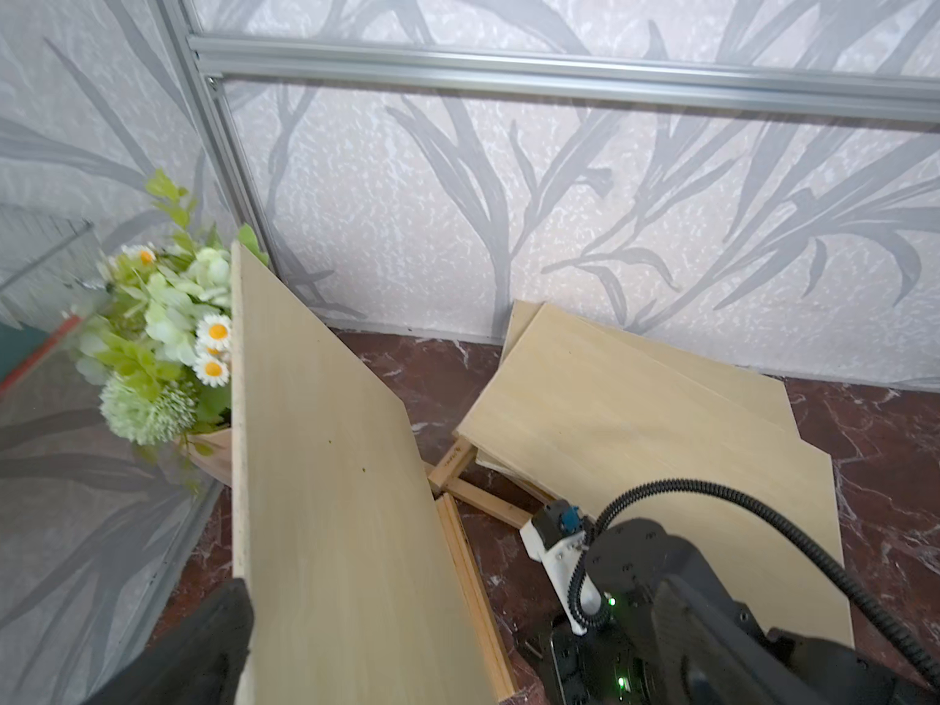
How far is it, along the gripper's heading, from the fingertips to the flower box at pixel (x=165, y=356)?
20.8 centimetres
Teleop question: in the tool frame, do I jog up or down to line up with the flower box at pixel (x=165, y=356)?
down
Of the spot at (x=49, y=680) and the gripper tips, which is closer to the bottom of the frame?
the spot at (x=49, y=680)
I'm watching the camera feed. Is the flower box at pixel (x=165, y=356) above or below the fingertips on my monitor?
above
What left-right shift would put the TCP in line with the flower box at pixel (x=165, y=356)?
left: 20.9 centimetres
